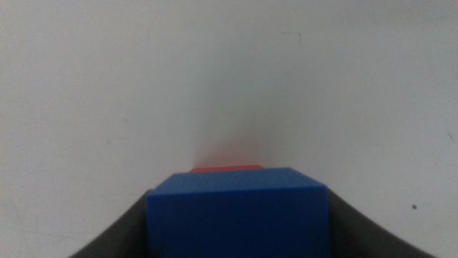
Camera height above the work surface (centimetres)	23.4
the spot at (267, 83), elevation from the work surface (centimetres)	0.0
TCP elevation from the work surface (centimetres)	11.3
